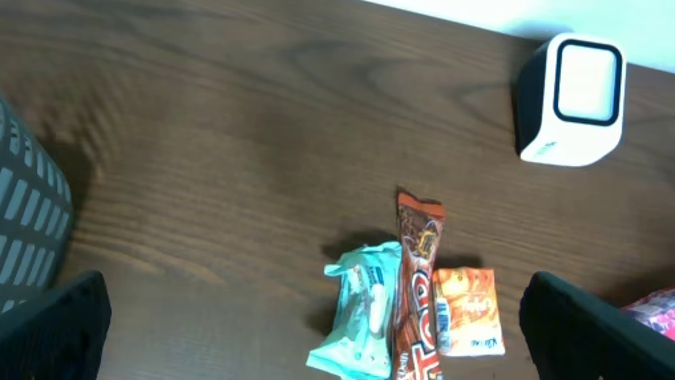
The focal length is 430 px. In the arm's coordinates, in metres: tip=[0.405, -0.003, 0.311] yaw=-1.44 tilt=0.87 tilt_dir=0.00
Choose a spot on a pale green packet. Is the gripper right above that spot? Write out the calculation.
Pale green packet: at (354, 352)
Where the gripper would land: (257, 317)
Gap right in the picture ~ 0.078 m
Gap up in the picture ~ -0.026 m
Picture right, in the arm's axes = (cos(yaw), sin(yaw)) = (cos(-1.44), sin(-1.44)) = (0.130, -0.991)
Picture up, in the arm's axes = (-sin(yaw), cos(yaw)) = (0.991, 0.130)
Move = gap right * picture right + gap up * picture up = 0.078 * (0.130, -0.991) + (-0.026) * (0.991, 0.130) = (-0.016, -0.081) m
Target = tip + move = (0.405, -0.003) + (-0.016, -0.081) = (0.389, -0.084) m
Length of the move = sqrt((-0.016)**2 + (-0.081)**2) = 0.083 m
Lined up (within 0.02 m)? 0.083 >= 0.02, so no
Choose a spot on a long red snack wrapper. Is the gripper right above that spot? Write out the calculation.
Long red snack wrapper: at (421, 214)
Where the gripper would land: (257, 317)
Gap right in the picture ~ 0.159 m
Gap up in the picture ~ 0.099 m
Picture right, in the arm's axes = (cos(yaw), sin(yaw)) = (cos(-1.44), sin(-1.44)) = (0.130, -0.991)
Picture up, in the arm's axes = (-sin(yaw), cos(yaw)) = (0.991, 0.130)
Move = gap right * picture right + gap up * picture up = 0.159 * (0.130, -0.991) + 0.099 * (0.991, 0.130) = (0.119, -0.145) m
Target = tip + move = (0.405, -0.003) + (0.119, -0.145) = (0.524, -0.148) m
Length of the move = sqrt(0.119**2 + (-0.145)**2) = 0.188 m
Lined up (within 0.02 m)? 0.188 >= 0.02, so no
